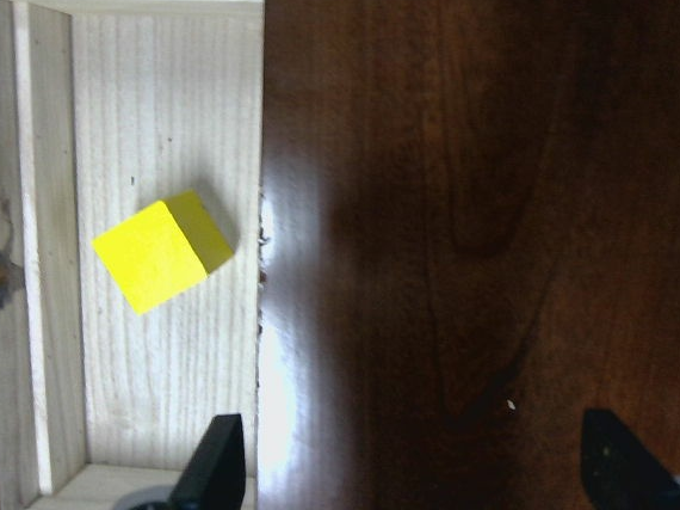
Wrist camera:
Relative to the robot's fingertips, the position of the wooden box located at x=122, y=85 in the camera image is higher.
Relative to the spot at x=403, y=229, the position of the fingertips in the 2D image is lower.
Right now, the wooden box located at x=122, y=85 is 27.9 centimeters from the gripper tips.
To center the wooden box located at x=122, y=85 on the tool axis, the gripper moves 16.3 centimeters to the left and 12.2 centimeters up.
